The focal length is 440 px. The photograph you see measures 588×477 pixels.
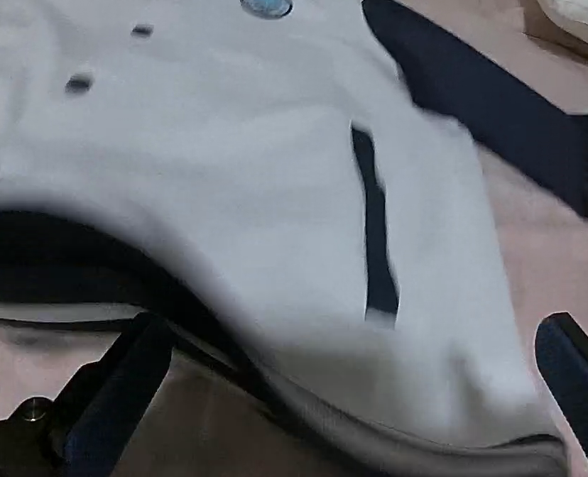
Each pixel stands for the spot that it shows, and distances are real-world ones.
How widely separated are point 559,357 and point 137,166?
0.680 ft

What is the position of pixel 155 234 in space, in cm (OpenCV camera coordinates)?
(-6.3, -0.1, 19.2)

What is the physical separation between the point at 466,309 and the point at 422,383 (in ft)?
0.17

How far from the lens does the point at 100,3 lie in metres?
0.36

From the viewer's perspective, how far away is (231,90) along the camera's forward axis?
30.8 cm

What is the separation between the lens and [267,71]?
0.34 metres

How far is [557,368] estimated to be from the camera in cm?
9.3

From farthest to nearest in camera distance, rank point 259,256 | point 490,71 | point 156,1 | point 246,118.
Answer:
point 490,71 > point 156,1 > point 246,118 > point 259,256

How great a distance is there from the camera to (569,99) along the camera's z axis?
0.53 meters

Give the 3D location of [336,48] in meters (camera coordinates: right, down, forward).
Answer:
(0.040, -0.188, 0.403)

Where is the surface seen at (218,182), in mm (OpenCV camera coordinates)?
(-41, -29, 230)

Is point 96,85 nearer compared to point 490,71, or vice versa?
point 96,85

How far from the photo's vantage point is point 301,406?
0.550 feet

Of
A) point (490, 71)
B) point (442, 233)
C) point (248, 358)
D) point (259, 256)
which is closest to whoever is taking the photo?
point (248, 358)

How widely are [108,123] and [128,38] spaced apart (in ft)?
0.44

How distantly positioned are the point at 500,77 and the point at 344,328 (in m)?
0.41

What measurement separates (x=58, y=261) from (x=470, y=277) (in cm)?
20.7

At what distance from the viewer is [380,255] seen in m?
0.23

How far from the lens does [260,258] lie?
0.658ft

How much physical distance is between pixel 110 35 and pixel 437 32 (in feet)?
1.25

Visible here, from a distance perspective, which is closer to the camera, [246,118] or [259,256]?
[259,256]

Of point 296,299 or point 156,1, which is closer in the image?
point 296,299

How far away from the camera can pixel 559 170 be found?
14.30 inches
